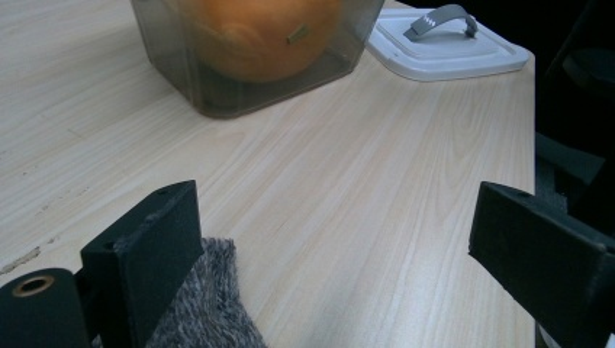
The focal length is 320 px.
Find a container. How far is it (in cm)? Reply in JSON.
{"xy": [244, 54], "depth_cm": 23.2}
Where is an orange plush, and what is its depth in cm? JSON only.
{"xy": [258, 39], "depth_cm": 22.9}
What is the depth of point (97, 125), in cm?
23.8
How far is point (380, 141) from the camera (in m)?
0.28
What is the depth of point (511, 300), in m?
0.20
